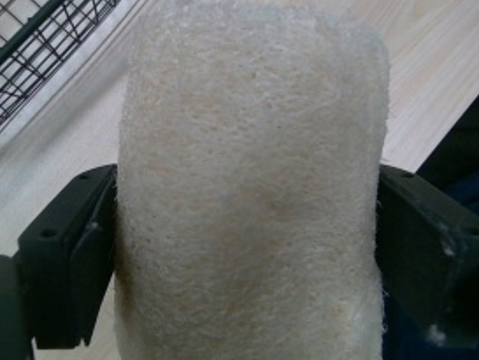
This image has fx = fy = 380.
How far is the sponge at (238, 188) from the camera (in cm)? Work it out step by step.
True span ≈ 5.3 cm
Edges: (117, 185), (375, 192)
Span in pixels = sqrt((375 - 117)^2 + (192 - 185)^2) = 258 px
Depth = focal length * true span / span in pixels = 380 * 5.3 / 258 = 7.8 cm
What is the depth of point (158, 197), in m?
0.073
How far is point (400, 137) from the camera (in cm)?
24.8
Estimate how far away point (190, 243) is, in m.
0.073
